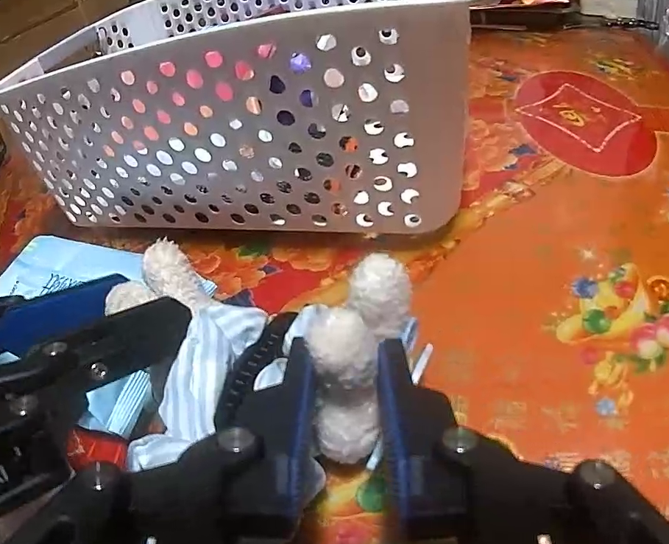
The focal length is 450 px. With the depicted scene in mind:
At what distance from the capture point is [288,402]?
94mm

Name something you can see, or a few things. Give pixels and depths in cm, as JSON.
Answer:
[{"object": "white perforated basket", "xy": [277, 141], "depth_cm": 18.4}]

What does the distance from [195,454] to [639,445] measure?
0.497ft

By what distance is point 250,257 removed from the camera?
9.58 inches

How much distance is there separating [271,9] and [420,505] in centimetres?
36.2

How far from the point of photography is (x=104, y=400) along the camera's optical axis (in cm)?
16.0

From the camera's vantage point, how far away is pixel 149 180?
0.222m

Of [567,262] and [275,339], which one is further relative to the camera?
[567,262]

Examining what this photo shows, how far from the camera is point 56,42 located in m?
0.440

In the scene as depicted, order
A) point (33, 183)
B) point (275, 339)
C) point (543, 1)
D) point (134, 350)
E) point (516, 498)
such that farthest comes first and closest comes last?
point (543, 1)
point (33, 183)
point (275, 339)
point (134, 350)
point (516, 498)

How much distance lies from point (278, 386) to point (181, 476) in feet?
0.114

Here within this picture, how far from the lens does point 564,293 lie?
0.615ft

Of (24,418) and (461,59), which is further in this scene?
(461,59)

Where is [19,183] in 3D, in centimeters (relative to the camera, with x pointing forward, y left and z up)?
(39.1, 33.7, 8.7)

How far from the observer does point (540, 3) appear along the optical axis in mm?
423

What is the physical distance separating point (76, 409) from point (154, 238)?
195 millimetres

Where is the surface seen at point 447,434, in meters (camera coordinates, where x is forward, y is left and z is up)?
(0.081, -0.021, -0.032)

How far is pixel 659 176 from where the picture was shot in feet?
0.750
